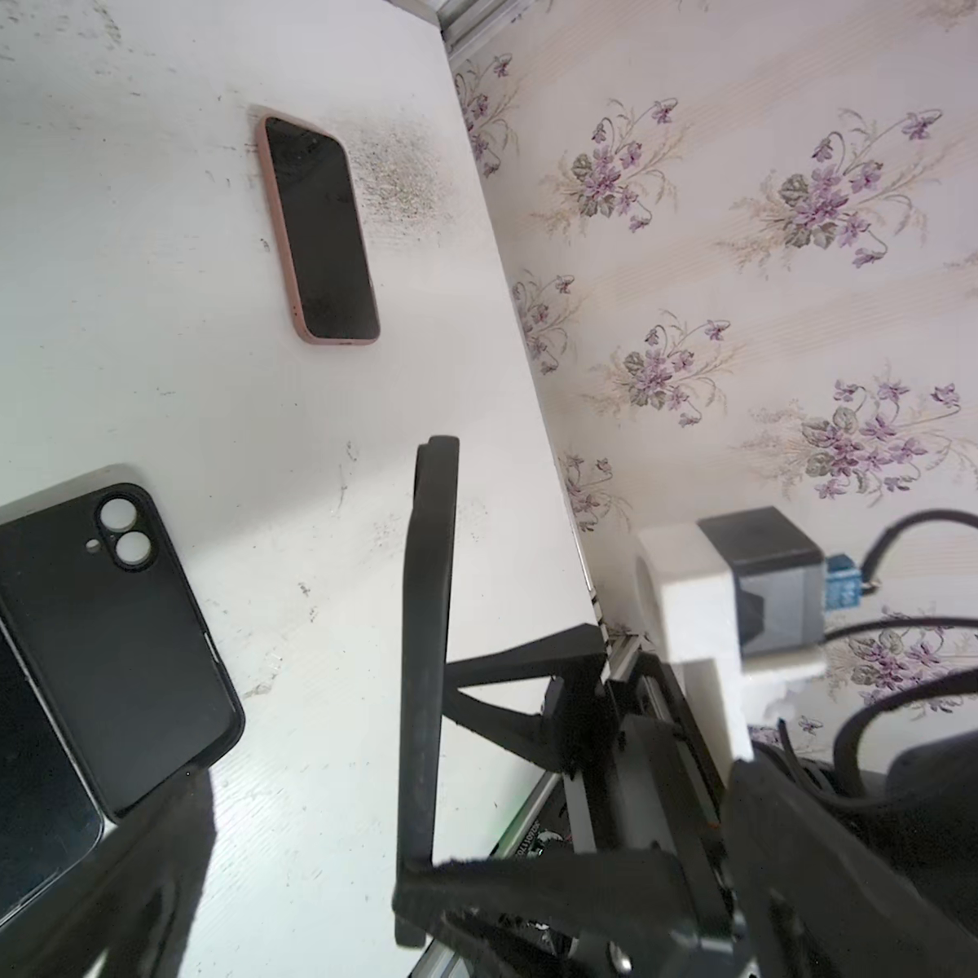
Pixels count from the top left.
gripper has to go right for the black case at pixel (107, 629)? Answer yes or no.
No

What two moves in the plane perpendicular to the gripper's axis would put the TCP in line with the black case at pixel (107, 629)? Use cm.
You'd move 18.4 centimetres left and 9.7 centimetres down.

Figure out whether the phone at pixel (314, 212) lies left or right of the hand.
Looks like left.

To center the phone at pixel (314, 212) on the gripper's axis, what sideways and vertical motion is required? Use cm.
Go 11.8 centimetres left and 7.2 centimetres up.

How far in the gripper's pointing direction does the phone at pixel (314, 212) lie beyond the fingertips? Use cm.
38.1 centimetres forward.

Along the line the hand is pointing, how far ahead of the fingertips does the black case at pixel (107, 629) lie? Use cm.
15.2 centimetres in the pointing direction.

